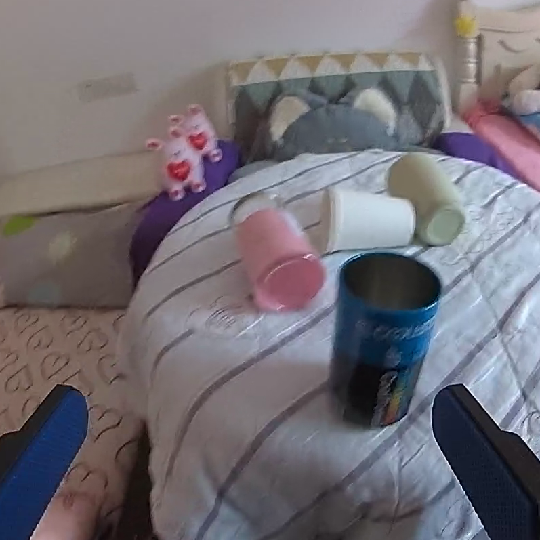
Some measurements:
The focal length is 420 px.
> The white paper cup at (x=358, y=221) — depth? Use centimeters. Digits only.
41.7
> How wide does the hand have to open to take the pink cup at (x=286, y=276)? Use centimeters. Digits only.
6.4
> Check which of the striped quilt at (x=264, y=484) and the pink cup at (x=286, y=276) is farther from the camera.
pink cup
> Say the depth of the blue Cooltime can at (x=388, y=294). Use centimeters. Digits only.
26.1
